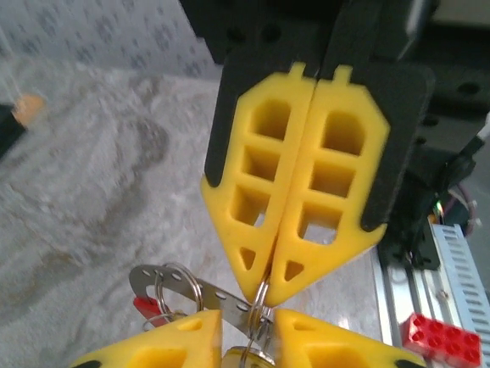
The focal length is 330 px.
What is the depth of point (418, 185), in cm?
37.6
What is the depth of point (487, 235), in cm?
43.1
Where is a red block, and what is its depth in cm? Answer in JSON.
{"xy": [441, 337], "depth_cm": 32.1}
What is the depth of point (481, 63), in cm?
9.3
